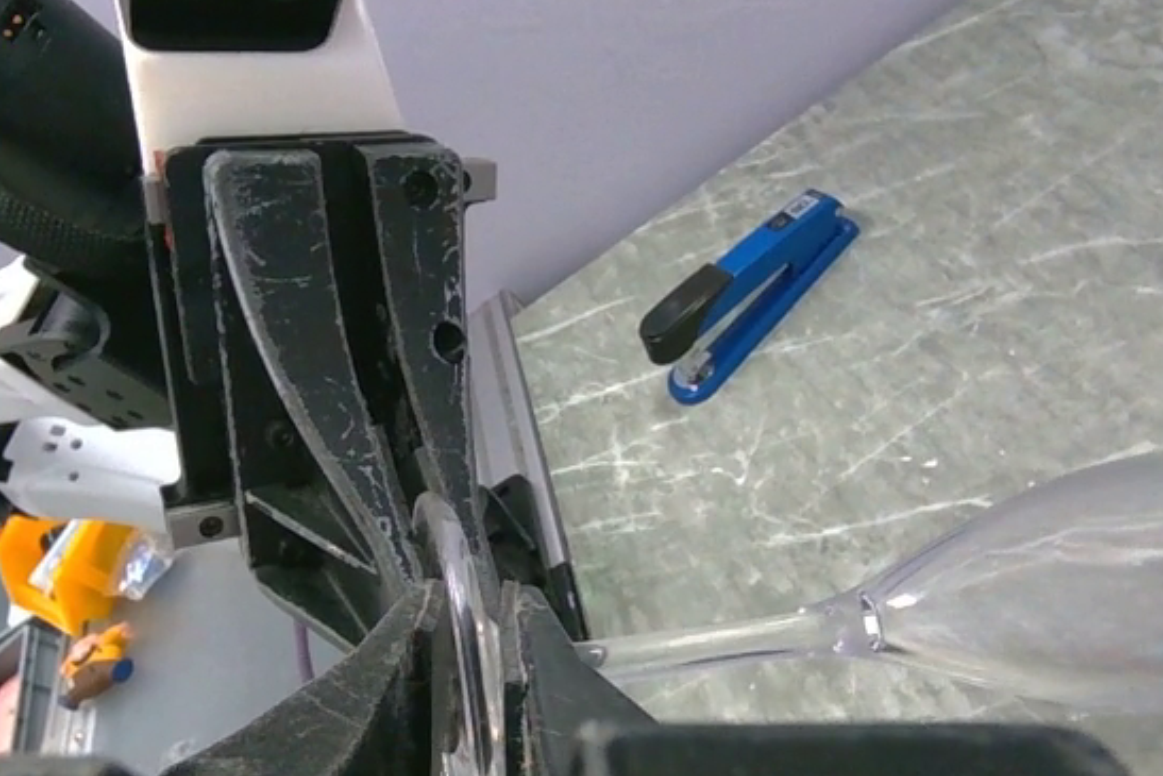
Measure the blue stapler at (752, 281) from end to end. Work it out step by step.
Physical size ≈ 13.8 cm
Edges: (670, 364), (834, 200)
Size in pixels = √((834 - 670)² + (364 - 200)²) = 232 px
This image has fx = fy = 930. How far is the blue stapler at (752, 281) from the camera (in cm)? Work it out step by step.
Depth = focal length · physical size / size in pixels = 930 · 13.8 / 232 = 55.3 cm
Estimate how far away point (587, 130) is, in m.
0.666
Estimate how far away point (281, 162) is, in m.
0.183
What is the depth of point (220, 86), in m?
0.193
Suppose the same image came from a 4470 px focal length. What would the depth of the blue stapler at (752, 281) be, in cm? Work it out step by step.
Depth = focal length · physical size / size in pixels = 4470 · 13.8 / 232 = 265.9 cm
